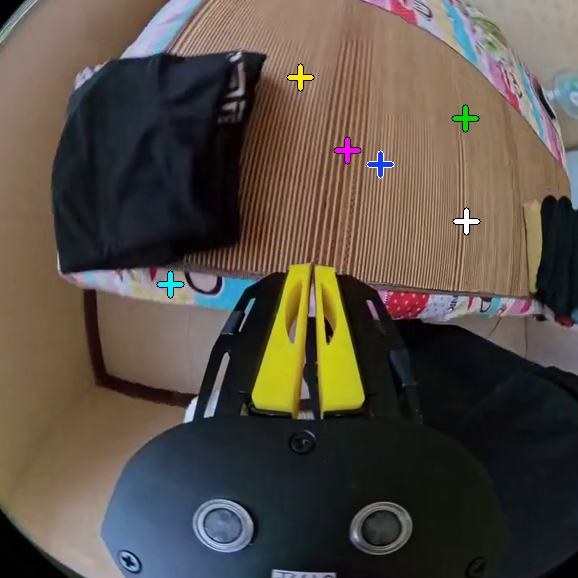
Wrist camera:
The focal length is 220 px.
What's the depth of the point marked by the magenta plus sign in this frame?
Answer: 13.8 in
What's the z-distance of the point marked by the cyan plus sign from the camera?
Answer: 13.9 in
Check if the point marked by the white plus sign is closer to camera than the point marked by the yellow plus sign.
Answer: no
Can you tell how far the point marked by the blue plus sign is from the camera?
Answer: 14.3 in
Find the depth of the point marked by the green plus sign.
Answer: 14.5 in
